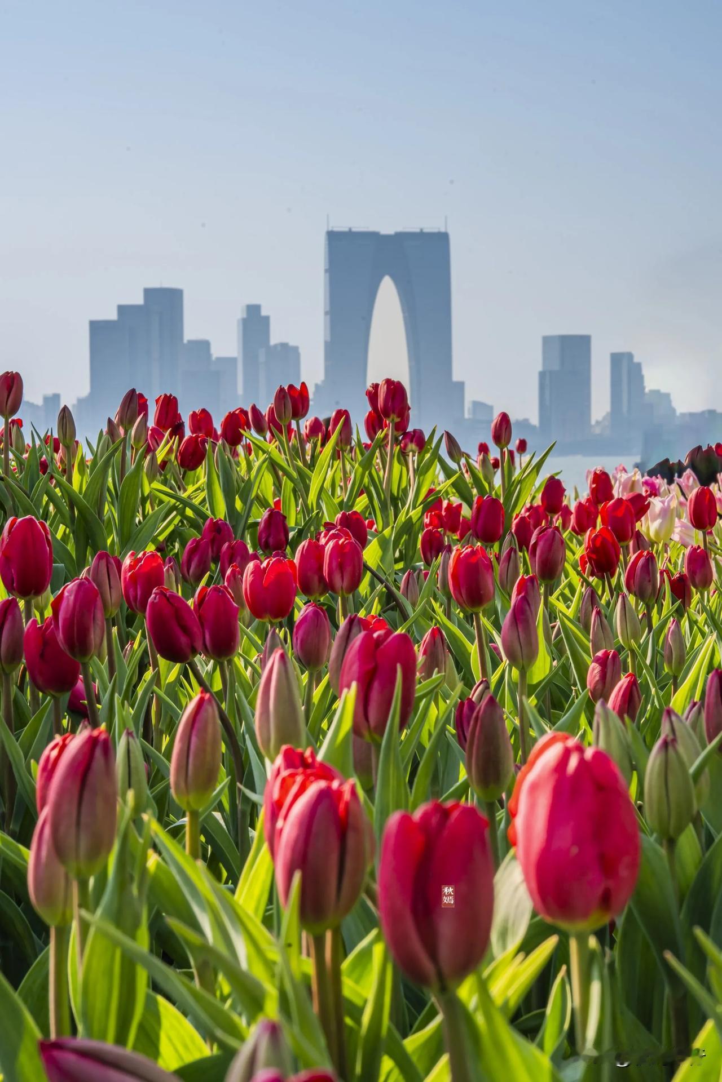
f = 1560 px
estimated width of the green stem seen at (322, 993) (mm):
7
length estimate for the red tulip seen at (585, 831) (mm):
71
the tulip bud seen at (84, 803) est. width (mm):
28
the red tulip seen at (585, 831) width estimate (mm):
44
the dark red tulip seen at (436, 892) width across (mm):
39
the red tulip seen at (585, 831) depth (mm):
560
